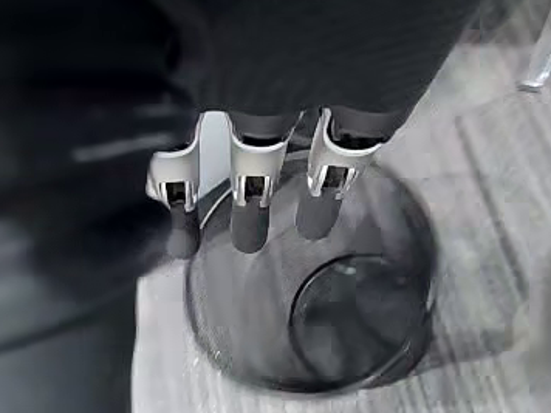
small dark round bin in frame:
1
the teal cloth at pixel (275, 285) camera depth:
No teal cloth in view
